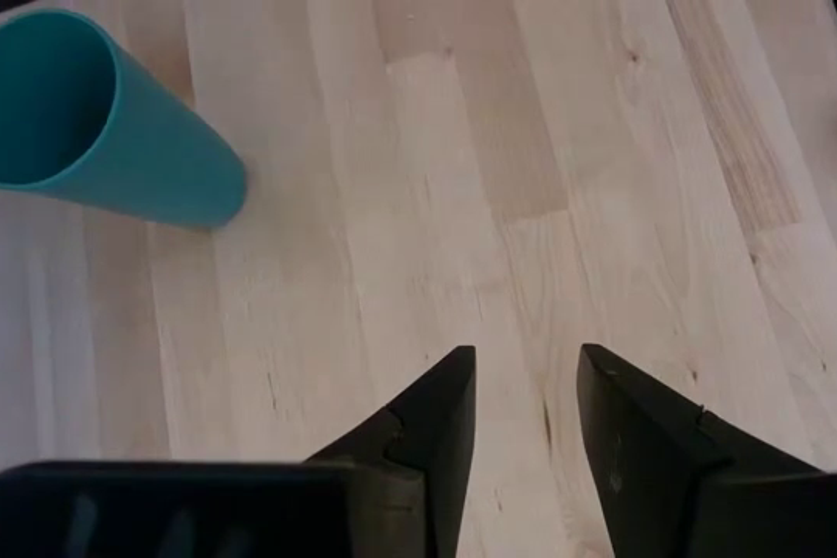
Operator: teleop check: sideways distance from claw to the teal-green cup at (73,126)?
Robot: Left 236mm.
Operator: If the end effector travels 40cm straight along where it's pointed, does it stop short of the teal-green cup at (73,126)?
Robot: No.
